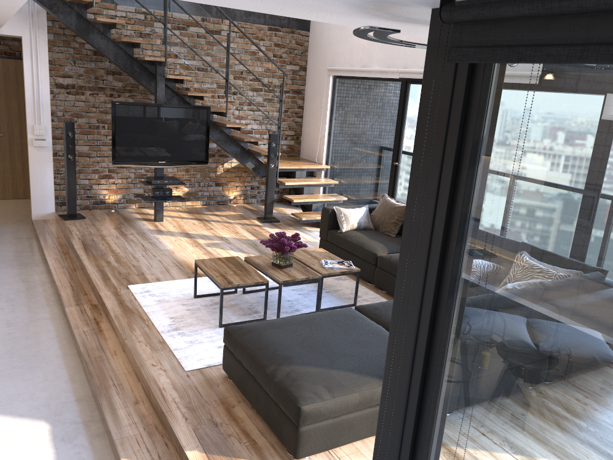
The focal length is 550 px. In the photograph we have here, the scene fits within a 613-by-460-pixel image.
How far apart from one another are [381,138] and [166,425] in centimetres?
502

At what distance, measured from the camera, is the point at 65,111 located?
22.8ft

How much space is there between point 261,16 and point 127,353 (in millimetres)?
5728

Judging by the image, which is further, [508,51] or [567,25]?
[508,51]

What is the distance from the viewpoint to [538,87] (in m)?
1.05

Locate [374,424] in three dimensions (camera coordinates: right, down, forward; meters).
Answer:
(0.37, 1.06, 2.96)

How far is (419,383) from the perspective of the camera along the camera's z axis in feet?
4.43

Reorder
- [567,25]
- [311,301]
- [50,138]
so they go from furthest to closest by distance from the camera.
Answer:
[50,138] > [311,301] > [567,25]

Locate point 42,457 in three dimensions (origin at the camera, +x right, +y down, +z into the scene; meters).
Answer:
(-1.44, 1.24, 2.95)

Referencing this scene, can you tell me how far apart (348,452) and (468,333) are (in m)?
1.90

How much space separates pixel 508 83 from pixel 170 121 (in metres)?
6.06

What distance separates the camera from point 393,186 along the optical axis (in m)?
7.00

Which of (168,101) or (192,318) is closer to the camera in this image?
(192,318)

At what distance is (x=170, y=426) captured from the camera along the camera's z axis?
2999mm

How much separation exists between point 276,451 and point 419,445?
1.65 m

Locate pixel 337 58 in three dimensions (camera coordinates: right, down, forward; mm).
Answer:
(446, -2442, 7786)

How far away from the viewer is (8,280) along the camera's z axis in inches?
210

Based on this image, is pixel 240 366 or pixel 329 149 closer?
pixel 240 366

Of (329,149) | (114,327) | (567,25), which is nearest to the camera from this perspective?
(567,25)

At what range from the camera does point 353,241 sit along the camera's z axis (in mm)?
5662

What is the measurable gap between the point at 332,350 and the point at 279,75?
6.00 metres

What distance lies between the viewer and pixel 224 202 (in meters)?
8.40

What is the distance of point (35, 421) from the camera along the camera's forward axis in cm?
325
